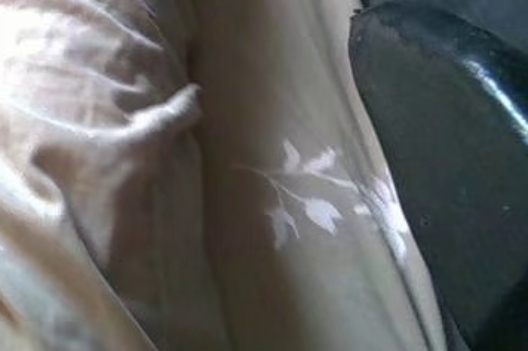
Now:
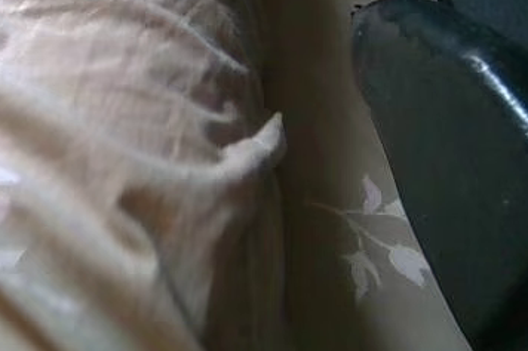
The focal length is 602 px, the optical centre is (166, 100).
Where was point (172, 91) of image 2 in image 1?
[88, 67]
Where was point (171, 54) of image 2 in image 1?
[87, 36]
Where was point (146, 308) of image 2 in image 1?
[53, 242]
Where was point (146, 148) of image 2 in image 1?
[61, 116]
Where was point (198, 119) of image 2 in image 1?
[109, 90]
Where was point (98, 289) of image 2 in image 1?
[14, 230]
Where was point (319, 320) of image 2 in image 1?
[241, 268]
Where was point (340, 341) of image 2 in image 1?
[260, 284]
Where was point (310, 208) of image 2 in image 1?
[236, 171]
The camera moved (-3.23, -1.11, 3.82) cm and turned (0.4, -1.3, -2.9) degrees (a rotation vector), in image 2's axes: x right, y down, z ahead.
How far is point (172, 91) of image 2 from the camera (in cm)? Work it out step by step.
In image 1: (88, 67)
Lens distortion: small
Corrected for the turn = (88, 67) rotated by (-0.4, 1.3, 2.9) degrees = (104, 68)
Shift in x = 104 - 172 = -68 px
Pixels from centre = 104 - 166 = -62 px
Depth = (focal length × move right - pixels from centre × move ahead) / shift = (602 × (-3.23) - (-62) × 3.82) / (-68) = (-1944.46 - (-236.84)) / (-68) = -1707.62 / (-68) = 25.1 cm
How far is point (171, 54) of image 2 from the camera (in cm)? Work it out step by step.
In image 1: (87, 36)
Lens distortion: small
Corrected for the turn = (87, 36) rotated by (-0.4, 1.3, 2.9) degrees = (104, 37)
Shift in x = 104 - 171 = -67 px
Pixels from centre = 104 - 166 = -62 px
Depth = (focal length × move right - pixels from centre × move ahead) / shift = (602 × (-3.23) - (-62) × 3.82) / (-67) = (-1944.46 - (-236.84)) / (-67) = -1707.62 / (-67) = 25.5 cm
